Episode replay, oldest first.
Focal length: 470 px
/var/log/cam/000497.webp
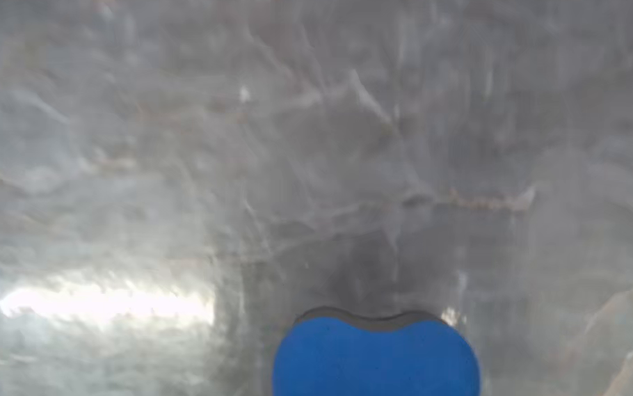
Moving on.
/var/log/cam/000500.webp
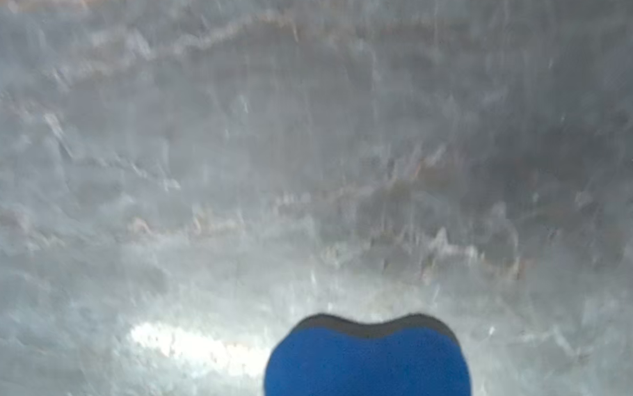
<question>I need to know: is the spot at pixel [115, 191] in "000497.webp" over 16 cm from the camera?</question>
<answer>No.</answer>
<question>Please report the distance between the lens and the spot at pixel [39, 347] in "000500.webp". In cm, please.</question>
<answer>Around 21.5 cm.</answer>
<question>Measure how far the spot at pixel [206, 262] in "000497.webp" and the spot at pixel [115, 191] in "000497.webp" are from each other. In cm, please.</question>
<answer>Around 2.6 cm.</answer>
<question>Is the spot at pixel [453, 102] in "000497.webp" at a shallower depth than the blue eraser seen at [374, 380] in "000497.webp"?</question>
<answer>No.</answer>
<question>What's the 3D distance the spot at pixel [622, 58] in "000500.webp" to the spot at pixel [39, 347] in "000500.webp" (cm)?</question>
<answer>Around 26.7 cm.</answer>
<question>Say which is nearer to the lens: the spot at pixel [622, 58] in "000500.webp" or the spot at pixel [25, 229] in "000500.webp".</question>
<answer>The spot at pixel [622, 58] in "000500.webp".</answer>
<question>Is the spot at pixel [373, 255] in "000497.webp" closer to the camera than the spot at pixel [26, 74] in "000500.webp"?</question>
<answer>Yes.</answer>
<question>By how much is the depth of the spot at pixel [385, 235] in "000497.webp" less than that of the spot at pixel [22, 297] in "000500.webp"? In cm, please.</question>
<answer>9.6 cm.</answer>
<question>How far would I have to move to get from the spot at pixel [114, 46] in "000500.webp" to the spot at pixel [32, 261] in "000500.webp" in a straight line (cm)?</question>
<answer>Around 9.2 cm.</answer>
